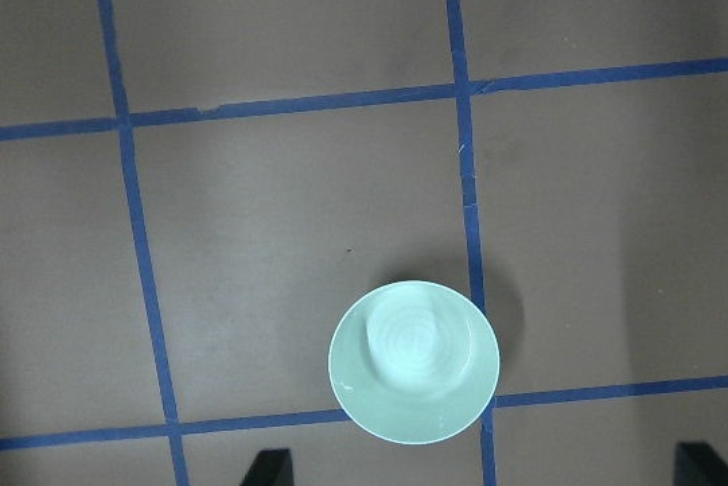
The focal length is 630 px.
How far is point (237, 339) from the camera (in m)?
0.476
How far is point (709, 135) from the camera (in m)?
0.451
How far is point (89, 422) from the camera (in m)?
0.487
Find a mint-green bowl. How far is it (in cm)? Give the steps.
Location: (413, 352)
Edges: (329, 362), (498, 362)
Size in pixels = 498 - 329 = 169 px
True size ≈ 12.0 cm
Depth = focal length × true size / size in pixels = 630 × 12.0 / 169 = 44.7 cm
